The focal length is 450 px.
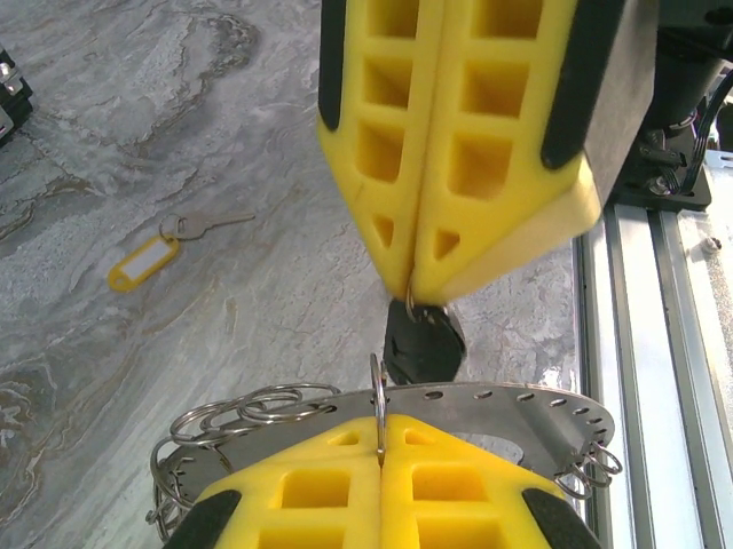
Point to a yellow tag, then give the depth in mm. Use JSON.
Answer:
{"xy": [143, 261], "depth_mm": 283}

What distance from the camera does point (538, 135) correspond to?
0.215ft

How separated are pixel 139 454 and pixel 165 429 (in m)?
0.016

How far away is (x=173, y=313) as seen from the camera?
0.861ft

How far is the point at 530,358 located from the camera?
246 mm

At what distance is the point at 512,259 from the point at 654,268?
252mm

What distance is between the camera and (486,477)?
67 mm

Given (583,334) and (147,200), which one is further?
(147,200)

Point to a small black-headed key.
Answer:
(424, 344)

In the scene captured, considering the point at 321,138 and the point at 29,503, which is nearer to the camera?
the point at 321,138

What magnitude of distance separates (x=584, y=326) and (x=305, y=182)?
8.14 inches

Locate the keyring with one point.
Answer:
[377, 395]

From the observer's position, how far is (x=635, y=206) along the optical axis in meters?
0.312

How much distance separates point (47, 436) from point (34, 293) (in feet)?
0.310

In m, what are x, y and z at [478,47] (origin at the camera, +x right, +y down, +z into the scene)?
(0.016, -0.034, 0.067)

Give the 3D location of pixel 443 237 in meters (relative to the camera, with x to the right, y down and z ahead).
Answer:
(0.013, -0.007, 0.080)

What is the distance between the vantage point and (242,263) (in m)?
0.283

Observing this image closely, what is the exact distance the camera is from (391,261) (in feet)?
0.284

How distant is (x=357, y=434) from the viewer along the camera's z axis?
0.271ft

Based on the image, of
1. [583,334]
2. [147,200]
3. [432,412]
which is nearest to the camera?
[432,412]
